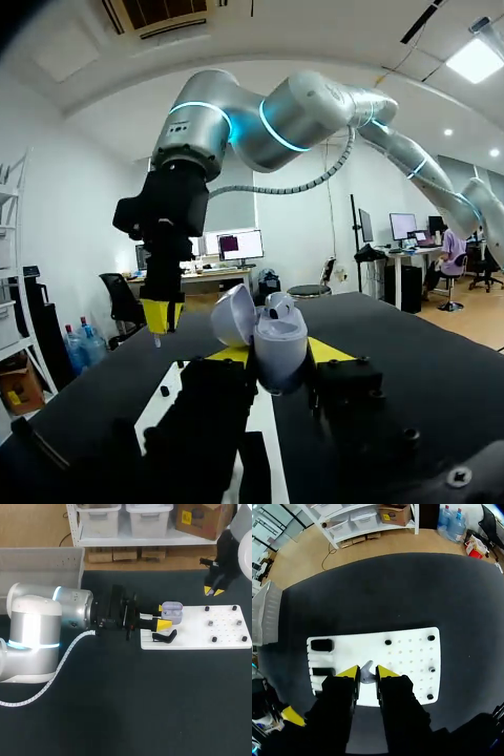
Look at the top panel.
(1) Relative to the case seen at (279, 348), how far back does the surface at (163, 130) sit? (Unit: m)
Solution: 0.14 m
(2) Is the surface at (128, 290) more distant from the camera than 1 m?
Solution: yes
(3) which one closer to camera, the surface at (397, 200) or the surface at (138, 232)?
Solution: the surface at (138, 232)
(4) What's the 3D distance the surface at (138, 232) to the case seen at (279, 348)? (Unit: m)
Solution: 0.22 m
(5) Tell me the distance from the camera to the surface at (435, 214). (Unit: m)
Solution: 2.57 m
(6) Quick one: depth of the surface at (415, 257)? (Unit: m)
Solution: 2.56 m
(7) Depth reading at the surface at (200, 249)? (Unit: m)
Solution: 2.91 m
